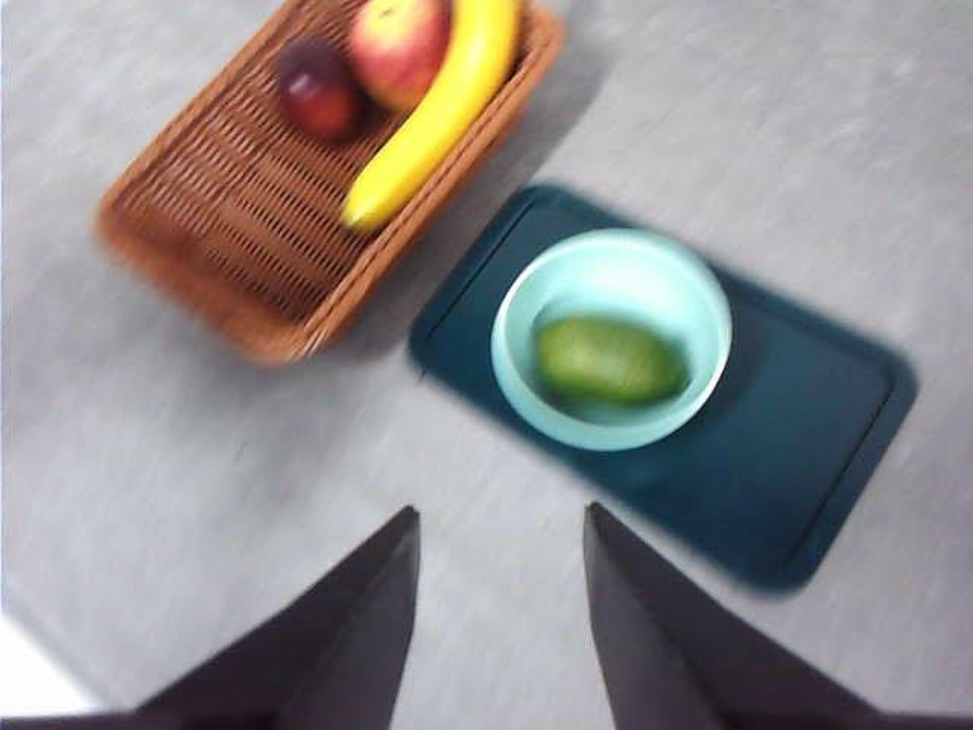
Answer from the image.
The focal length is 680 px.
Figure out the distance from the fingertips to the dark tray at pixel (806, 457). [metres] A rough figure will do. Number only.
0.30
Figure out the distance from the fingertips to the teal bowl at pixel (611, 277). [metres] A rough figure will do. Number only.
0.28
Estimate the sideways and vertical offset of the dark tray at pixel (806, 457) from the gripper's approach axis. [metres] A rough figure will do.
right: 0.17; down: 0.11
